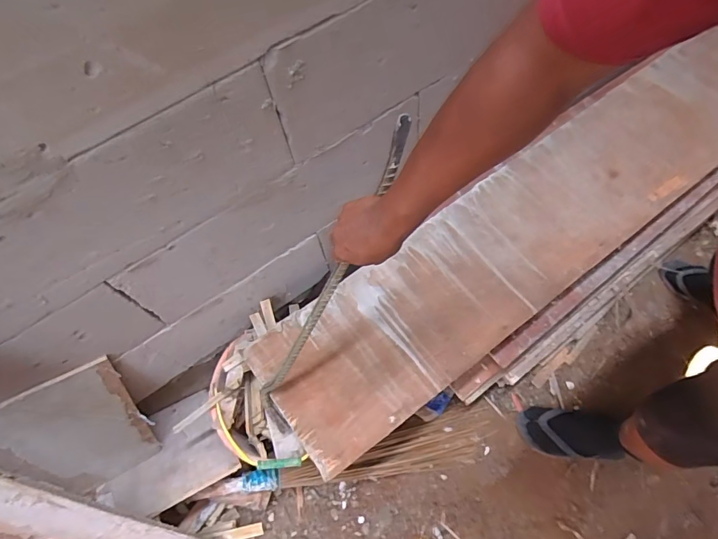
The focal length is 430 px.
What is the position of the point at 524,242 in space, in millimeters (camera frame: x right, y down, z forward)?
(414, -68, 1069)

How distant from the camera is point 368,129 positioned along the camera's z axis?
2.516ft

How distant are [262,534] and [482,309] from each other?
30.65 inches

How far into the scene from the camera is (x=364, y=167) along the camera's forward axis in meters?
0.85

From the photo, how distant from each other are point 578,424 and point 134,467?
113.6 cm

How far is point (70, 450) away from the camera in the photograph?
85.2 centimetres

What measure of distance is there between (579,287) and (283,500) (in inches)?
36.10

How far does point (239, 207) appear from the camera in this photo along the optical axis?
0.72 metres

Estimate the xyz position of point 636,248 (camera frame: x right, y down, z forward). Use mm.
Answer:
(730, -55, 1124)

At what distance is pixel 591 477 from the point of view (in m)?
1.11

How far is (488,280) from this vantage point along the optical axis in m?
1.02

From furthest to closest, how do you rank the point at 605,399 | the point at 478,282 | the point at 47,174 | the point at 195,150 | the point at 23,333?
the point at 605,399 → the point at 478,282 → the point at 23,333 → the point at 195,150 → the point at 47,174

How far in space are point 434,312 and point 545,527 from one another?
644 mm

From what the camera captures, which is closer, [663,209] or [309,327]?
[309,327]

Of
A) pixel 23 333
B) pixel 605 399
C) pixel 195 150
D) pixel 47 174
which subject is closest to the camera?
pixel 47 174

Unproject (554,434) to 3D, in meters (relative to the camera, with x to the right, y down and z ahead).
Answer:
(0.525, 0.444, 1.147)

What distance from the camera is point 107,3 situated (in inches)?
15.87

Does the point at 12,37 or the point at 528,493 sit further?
the point at 528,493

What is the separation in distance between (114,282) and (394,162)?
0.48 metres

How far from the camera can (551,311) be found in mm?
1031

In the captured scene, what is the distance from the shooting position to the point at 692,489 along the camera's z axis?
1109 millimetres

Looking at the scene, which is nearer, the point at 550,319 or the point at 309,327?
the point at 309,327

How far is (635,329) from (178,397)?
4.361 ft
